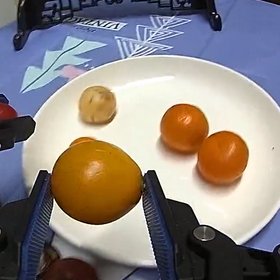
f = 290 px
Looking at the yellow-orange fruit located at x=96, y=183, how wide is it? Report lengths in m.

It measures about 0.037 m.

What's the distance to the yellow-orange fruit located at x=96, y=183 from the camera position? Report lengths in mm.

Roughly 109 mm.

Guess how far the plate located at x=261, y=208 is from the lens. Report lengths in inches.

Around 7.2 in.

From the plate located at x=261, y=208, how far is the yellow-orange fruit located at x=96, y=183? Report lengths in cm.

That's roughly 15.3 cm.

